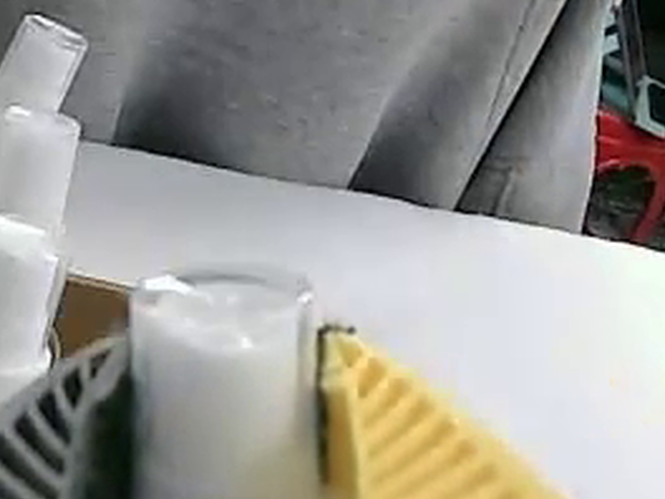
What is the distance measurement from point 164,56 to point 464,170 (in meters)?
0.172

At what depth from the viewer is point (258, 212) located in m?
0.541

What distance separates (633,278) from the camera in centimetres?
62.2

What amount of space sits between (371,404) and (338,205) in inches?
18.35

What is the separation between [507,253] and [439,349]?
108 mm

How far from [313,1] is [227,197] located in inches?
4.03

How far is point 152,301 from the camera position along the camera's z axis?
0.116 metres

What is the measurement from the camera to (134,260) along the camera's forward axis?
47.9 centimetres

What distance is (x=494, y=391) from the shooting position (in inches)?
19.47

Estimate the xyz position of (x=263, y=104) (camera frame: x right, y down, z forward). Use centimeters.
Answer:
(-3.4, -7.0, 54.9)

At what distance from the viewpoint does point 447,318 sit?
52.8cm

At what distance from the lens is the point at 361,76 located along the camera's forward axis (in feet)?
1.797

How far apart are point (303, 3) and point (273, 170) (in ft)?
0.300

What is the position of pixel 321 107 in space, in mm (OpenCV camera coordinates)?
(-5, -69, 553)

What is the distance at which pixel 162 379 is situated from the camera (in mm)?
111

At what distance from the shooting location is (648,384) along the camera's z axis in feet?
1.784

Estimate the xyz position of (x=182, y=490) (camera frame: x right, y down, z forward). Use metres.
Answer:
(-0.015, 0.023, 0.113)

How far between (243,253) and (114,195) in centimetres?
6.5
